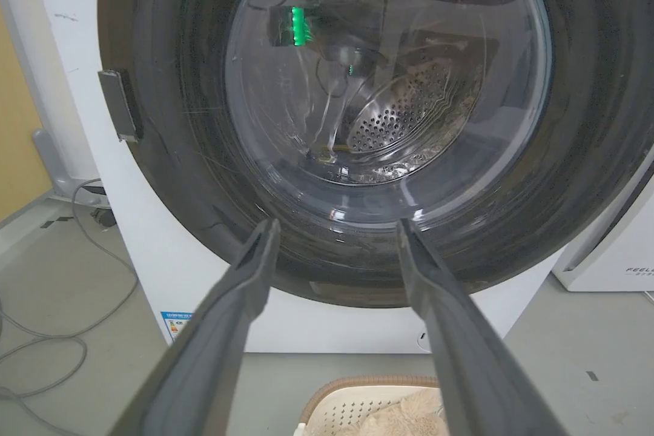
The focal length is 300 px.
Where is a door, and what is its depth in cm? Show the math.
Position in the image: (595, 152)
Edge pixels: (131, 153), (646, 153)
Size in the image = 646 - 131 = 515 px
Real size ≈ 48.8 cm
Depth = focal length * real size / size in the image = 300 * 48.8 / 515 = 28.4 cm
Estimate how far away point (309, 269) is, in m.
0.368
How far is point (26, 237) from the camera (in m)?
0.772
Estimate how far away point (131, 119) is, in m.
0.252
